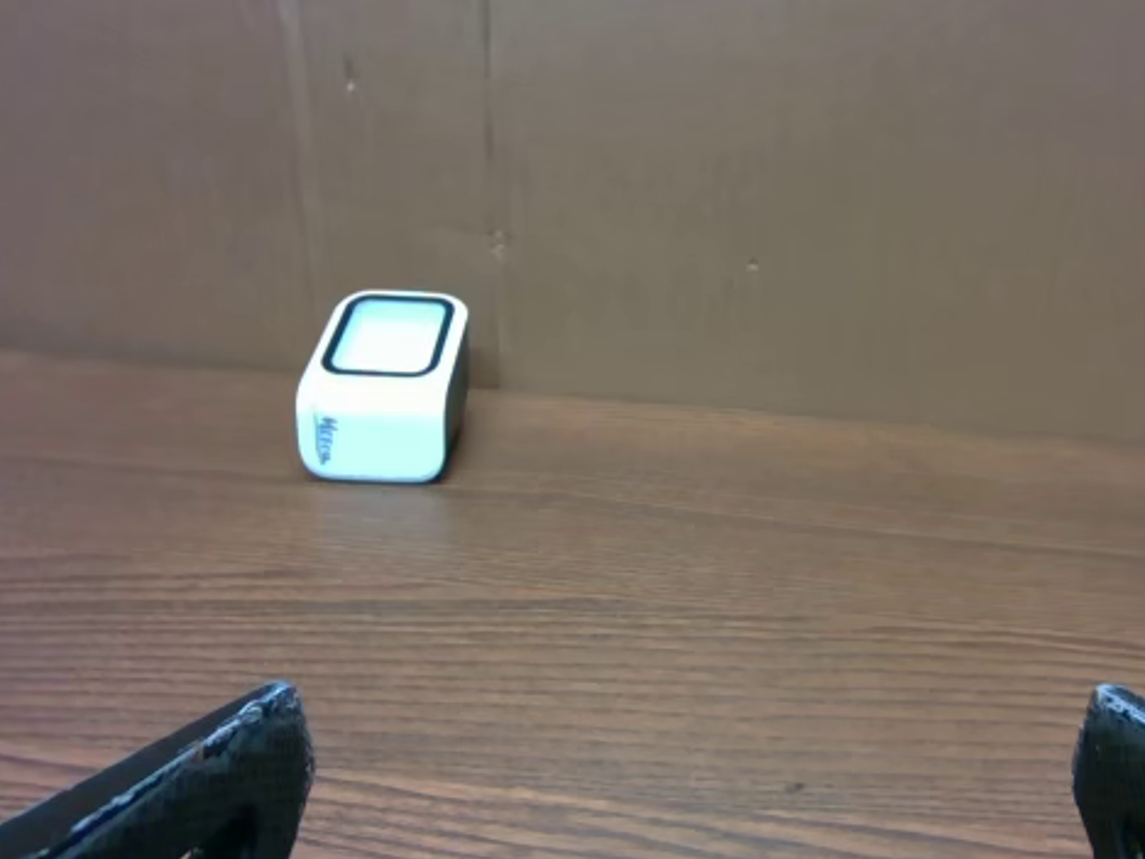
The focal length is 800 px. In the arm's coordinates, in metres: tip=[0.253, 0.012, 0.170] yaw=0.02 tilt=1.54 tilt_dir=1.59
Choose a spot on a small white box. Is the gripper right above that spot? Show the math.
Small white box: pixel (382, 387)
Spot straight below the gripper: below the image
Gap right in the image ≈ -0.179 m
Gap up in the image ≈ 0.370 m
Image right, in the arm's axes = (cos(yaw), sin(yaw)) = (cos(0.02), sin(0.02)) = (1.000, 0.020)
Image up, in the arm's axes = (-sin(yaw), cos(yaw)) = (-0.020, 1.000)
Move = gap right × image right + gap up × image up = -0.179 × (1.000, 0.020) + 0.370 × (-0.020, 1.000) = (-0.186, 0.366) m
New position = tip + move = (0.253, 0.012) + (-0.186, 0.366) = (0.067, 0.378) m
Distance to move = √((-0.186)² + 0.366²) = 0.411 m
Lined up (within 0.02 m)? 0.411 ≥ 0.02, so no
